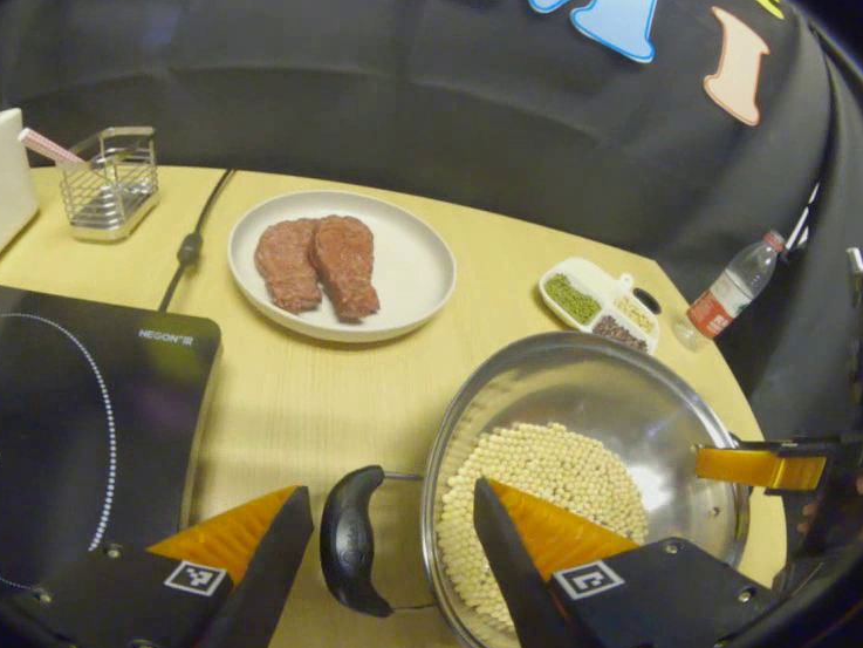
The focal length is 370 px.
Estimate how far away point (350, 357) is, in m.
0.302
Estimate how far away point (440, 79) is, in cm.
40.2
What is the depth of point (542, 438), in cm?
26.6
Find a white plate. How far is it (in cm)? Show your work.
Location: (413, 277)
Edge pixels: (231, 266), (456, 266)
Apparent span = 456 − 231 = 225 px
True span ≈ 21.8 cm
Depth = focal length × true span / apparent span = 370 × 21.8 / 225 = 35.8 cm
